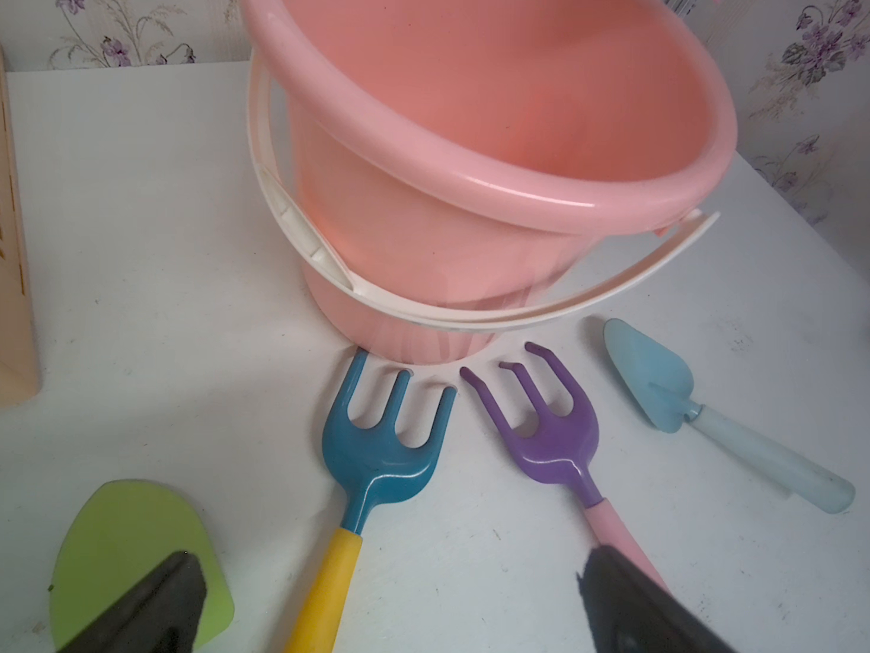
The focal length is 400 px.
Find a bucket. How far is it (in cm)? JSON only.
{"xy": [507, 126], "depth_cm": 28.5}
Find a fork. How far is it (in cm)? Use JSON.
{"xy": [550, 455], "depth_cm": 26.4}
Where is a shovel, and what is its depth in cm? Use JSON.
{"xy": [653, 370], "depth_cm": 32.4}
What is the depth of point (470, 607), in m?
0.232
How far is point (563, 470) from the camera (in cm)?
26.4
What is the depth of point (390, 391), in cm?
26.3
